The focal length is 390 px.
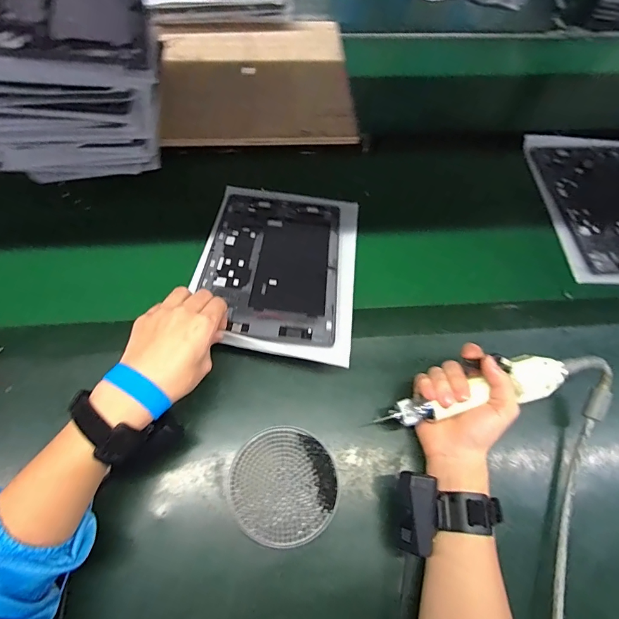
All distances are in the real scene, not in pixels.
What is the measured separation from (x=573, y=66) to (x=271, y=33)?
2.171 ft

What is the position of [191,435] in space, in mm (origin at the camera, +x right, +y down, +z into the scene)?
(-132, 140, 421)

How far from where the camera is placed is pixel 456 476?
1.268 ft

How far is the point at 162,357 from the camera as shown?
0.332m

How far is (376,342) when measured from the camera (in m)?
0.485

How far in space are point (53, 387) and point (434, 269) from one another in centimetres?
52.0

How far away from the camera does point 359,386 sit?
0.461m

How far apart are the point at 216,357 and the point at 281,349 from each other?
78 mm

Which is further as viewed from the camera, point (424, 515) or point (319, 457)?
point (319, 457)

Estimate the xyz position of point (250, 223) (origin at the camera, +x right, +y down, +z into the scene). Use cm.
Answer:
(-8.5, -12.1, 54.9)

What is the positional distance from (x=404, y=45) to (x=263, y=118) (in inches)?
18.39

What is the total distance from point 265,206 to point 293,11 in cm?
46.8

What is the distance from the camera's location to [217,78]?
0.665m

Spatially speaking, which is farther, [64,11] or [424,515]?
[64,11]

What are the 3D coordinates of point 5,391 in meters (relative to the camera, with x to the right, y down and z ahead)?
(-0.342, 0.093, 0.414)

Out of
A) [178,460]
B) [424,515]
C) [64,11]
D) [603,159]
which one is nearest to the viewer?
[424,515]

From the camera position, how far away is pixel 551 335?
0.515 m

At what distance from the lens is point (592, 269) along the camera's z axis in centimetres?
57.0

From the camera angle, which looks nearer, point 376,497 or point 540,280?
point 376,497

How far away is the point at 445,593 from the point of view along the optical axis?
35.0 centimetres

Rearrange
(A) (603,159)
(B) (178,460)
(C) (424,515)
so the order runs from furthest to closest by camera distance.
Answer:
(A) (603,159) > (B) (178,460) > (C) (424,515)

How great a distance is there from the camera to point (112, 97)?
0.469m

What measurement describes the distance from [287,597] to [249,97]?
71.7 centimetres
